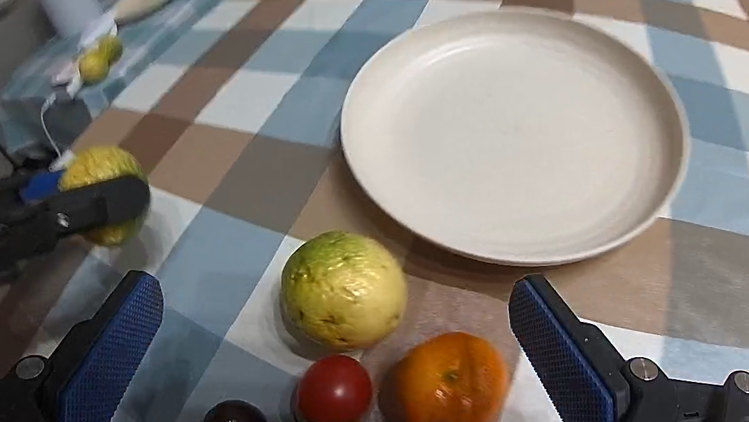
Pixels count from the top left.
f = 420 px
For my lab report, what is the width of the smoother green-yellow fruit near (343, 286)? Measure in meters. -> The smoother green-yellow fruit near (343, 286): about 0.048 meters.
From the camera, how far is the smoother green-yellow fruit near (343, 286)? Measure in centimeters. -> About 14.7 centimeters.
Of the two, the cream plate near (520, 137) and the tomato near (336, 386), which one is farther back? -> The cream plate lies farther out.
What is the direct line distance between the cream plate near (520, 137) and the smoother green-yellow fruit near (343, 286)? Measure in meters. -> Just about 0.143 meters.
